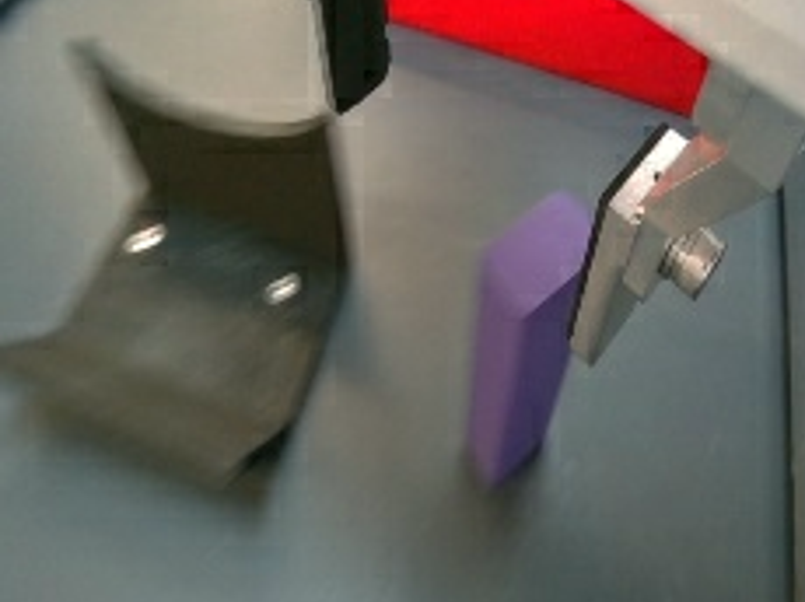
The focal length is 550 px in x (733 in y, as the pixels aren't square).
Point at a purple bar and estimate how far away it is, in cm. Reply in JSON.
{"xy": [530, 274], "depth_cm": 15.2}
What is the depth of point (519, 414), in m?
0.192
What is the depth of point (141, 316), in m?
0.256
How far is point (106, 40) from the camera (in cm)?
35.5
